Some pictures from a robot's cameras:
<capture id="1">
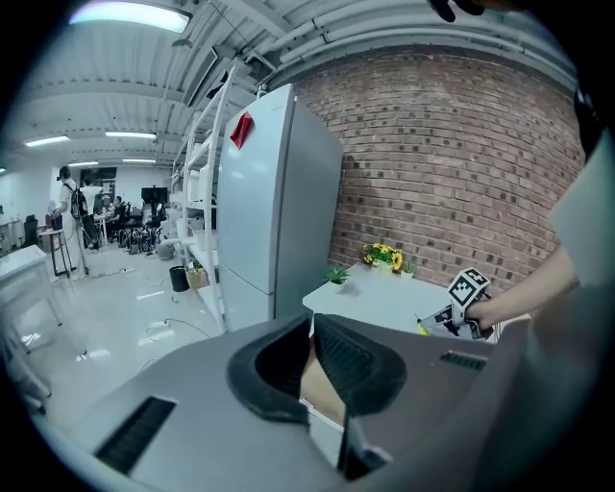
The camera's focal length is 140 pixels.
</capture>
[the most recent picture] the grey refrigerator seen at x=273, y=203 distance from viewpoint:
18.9 inches
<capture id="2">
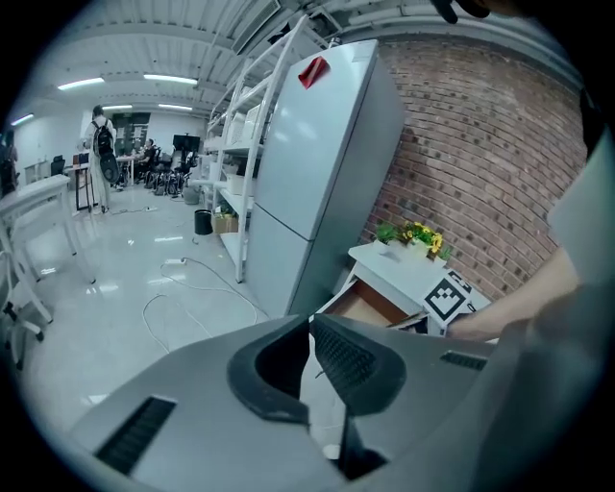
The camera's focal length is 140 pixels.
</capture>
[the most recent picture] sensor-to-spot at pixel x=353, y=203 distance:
26.0 inches
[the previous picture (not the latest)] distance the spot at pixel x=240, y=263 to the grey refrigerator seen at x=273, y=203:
13.8 inches
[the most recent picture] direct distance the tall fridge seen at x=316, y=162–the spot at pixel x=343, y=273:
33.6 inches
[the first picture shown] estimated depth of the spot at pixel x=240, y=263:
25.5 inches
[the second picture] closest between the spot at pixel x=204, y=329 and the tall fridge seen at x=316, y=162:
the tall fridge seen at x=316, y=162
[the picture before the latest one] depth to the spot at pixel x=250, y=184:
20.9 inches
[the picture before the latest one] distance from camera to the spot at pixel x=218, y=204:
28.4 inches
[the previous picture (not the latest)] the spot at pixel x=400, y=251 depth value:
29.1 inches
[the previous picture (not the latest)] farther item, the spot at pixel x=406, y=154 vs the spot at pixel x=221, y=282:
the spot at pixel x=221, y=282
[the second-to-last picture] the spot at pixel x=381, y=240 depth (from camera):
32.7 inches
